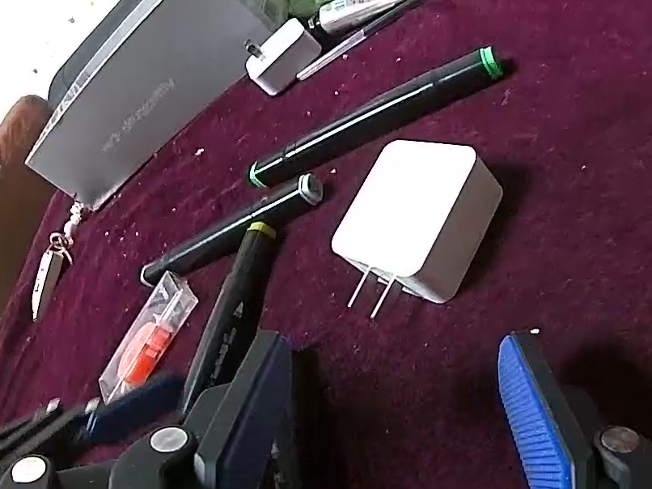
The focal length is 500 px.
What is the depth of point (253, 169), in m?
0.267
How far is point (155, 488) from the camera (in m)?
0.062
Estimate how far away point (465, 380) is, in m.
0.147
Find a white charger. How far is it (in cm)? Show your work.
Position in the image: (288, 51)
Edge pixels: (251, 79), (308, 32)
Size in the image = √((308 − 251)² + (79 − 32)²) = 74 px
Actual size ≈ 4.9 cm
Depth = focal length × actual size ÷ size in the image = 500 × 4.9 ÷ 74 = 33.1 cm
